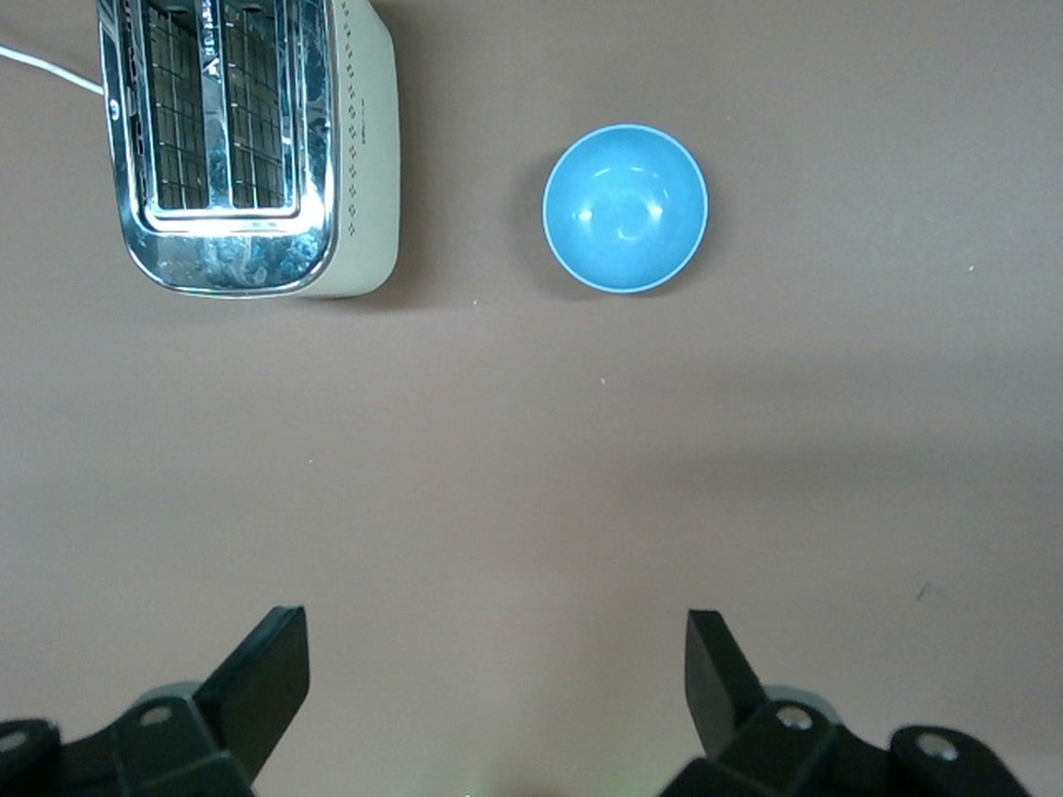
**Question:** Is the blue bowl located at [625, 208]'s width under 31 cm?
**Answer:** yes

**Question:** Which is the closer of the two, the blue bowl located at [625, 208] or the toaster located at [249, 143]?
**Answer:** toaster

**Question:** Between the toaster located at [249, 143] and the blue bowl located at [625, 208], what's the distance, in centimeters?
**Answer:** 30.1

